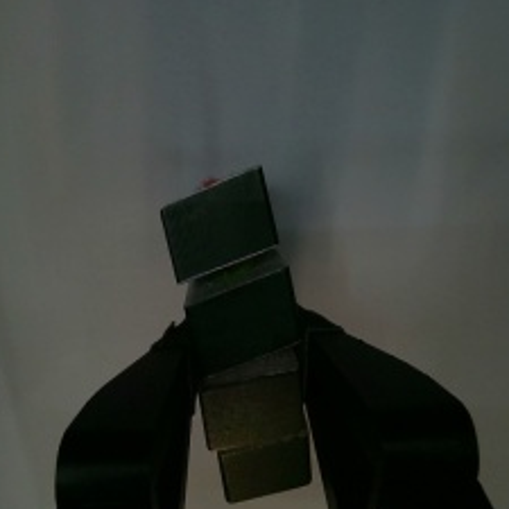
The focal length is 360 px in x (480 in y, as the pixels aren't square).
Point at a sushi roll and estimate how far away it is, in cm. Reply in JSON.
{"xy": [222, 229], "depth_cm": 11.5}
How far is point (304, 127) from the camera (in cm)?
15.8
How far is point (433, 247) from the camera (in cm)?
16.1
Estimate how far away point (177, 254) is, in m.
0.117
